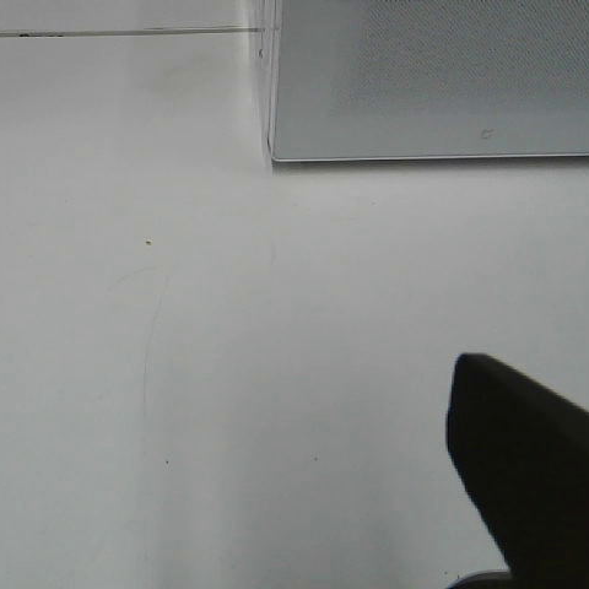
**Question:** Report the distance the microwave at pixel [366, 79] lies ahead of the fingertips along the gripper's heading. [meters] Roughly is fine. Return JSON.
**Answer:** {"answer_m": 0.39}

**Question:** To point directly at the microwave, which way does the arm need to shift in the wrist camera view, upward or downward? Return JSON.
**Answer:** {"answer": "up"}

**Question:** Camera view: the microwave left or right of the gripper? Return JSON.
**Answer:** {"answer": "right"}

